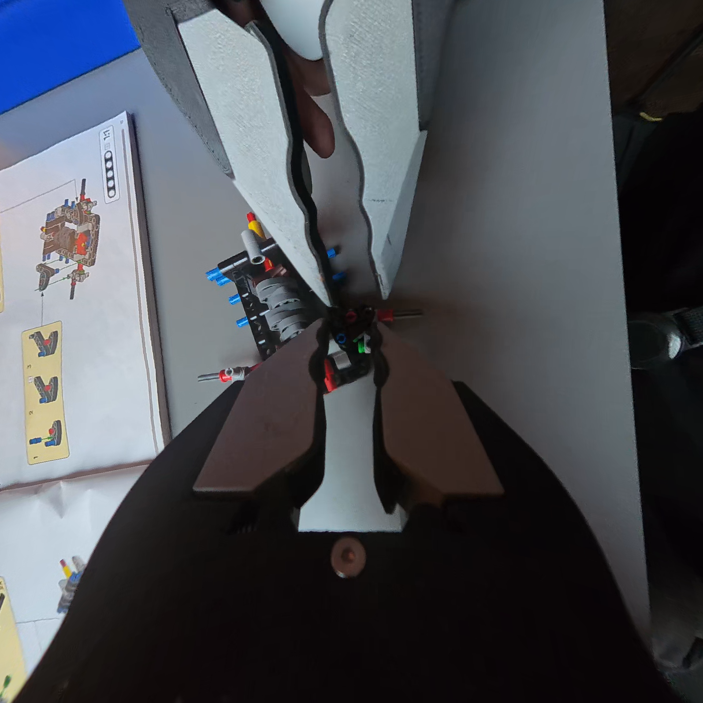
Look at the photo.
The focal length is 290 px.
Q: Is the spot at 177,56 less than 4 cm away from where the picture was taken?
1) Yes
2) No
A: 2
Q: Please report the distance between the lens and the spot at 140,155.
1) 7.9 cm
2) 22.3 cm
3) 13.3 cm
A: 2
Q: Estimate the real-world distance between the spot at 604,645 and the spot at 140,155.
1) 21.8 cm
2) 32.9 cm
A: 2
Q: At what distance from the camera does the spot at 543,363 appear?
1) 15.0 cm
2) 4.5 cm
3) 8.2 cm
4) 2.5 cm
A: 1
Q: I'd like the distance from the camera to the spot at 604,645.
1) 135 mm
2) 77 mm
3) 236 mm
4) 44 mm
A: 4
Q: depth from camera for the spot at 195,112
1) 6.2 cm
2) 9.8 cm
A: 2
